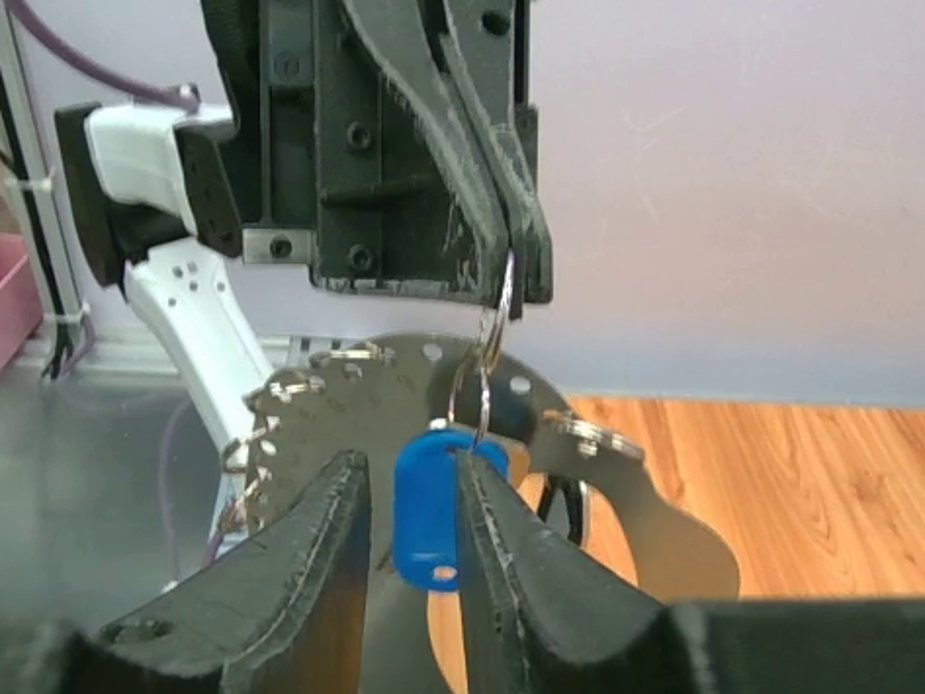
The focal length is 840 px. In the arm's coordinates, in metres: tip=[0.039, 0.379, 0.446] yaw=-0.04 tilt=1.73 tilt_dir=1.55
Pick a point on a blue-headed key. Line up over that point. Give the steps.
Blue-headed key: pixel (425, 468)
Spot straight below the gripper: (386, 472)
Error right in the image ≈ 0.006 m
Error up in the image ≈ -0.004 m
Image right, in the arm's axes = (cos(yaw), sin(yaw)) = (cos(-0.04), sin(-0.04)) = (0.999, -0.040)
Image up, in the arm's axes = (-sin(yaw), cos(yaw)) = (0.040, 0.999)
Move = error right · image right + error up · image up = 0.006 · (0.999, -0.040) + (-0.004) · (0.040, 0.999) = (0.006, -0.004) m
Goal = tip + move = (0.039, 0.379) + (0.006, -0.004) = (0.045, 0.375) m
Distance to move = √(0.006² + (-0.004)²) = 0.007 m
Lined up to begin with (within 0.02 m)? 0.007 < 0.02, so yes
